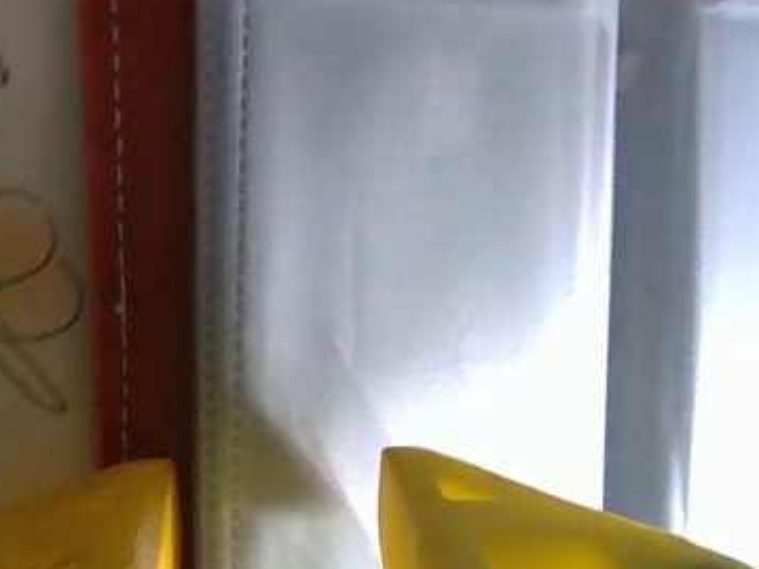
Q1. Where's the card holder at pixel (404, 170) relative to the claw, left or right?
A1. right

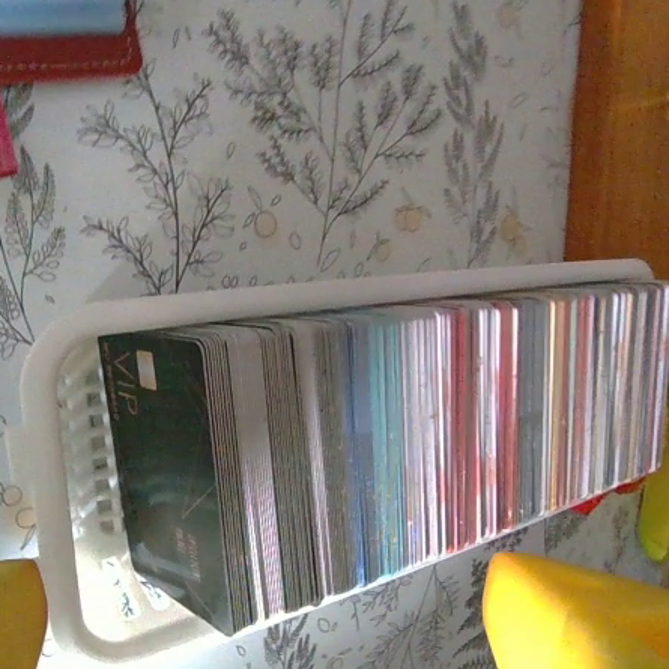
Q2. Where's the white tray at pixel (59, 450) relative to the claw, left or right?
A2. left

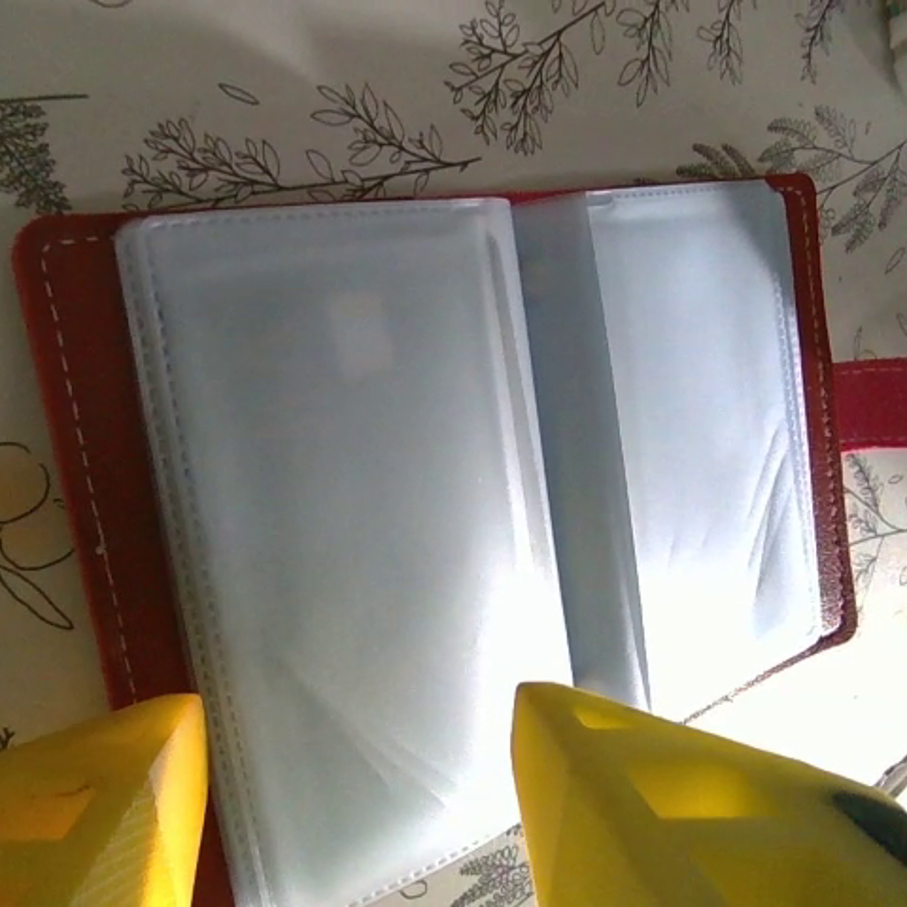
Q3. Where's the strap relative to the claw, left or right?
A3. right

